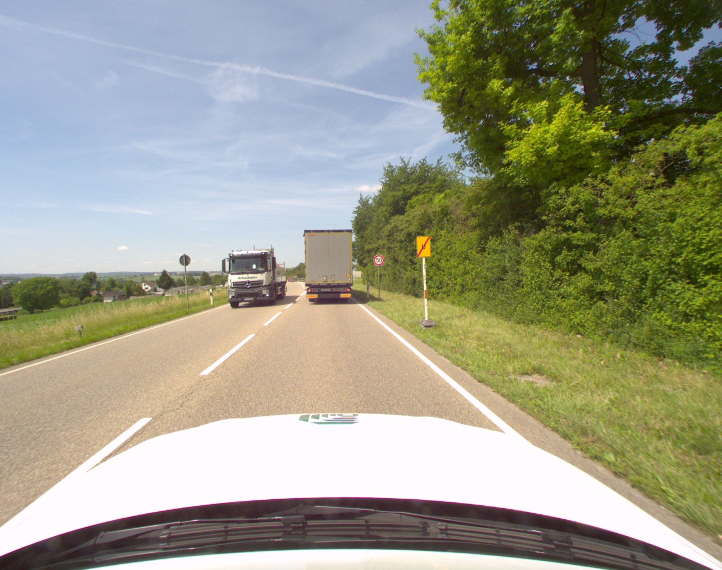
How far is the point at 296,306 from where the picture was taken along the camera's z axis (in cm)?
1837

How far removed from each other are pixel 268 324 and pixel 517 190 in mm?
10659

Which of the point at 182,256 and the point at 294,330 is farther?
the point at 182,256

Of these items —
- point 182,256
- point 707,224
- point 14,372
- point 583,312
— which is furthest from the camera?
point 182,256

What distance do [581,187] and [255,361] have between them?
8006 millimetres

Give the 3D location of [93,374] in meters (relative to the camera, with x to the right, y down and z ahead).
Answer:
(-4.73, 1.55, 6.04)

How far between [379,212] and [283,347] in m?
35.5

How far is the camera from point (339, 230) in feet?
62.2

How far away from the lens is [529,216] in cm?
1374

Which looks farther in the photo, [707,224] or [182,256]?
[182,256]

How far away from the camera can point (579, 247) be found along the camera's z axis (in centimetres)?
932

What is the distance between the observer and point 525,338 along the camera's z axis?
322 inches

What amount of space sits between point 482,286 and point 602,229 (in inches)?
177

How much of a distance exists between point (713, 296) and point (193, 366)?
320 inches

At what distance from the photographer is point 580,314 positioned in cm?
836

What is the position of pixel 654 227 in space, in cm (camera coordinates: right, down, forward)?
(507, -100, 696)

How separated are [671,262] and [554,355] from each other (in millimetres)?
2444

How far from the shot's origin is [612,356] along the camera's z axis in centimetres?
623

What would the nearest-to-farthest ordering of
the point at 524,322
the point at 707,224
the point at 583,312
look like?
the point at 707,224, the point at 583,312, the point at 524,322

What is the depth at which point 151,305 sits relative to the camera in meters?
20.4

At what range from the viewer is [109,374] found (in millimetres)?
5919

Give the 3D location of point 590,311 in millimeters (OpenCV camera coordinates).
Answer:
(4806, 545, 8362)

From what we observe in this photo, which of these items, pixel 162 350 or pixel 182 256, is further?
pixel 182 256
